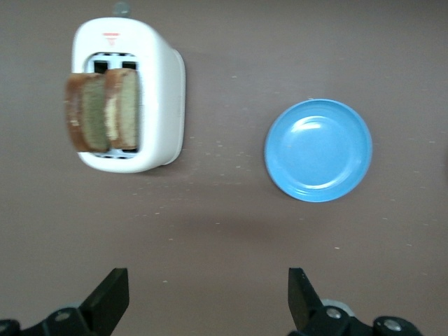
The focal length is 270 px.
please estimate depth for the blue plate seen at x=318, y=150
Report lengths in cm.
Approx. 53.6 cm
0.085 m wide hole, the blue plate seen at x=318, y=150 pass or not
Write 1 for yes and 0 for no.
0
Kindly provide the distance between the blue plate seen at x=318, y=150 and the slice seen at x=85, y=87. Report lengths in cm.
Approx. 41.4 cm
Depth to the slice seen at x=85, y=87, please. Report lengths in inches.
Approx. 13.1 in
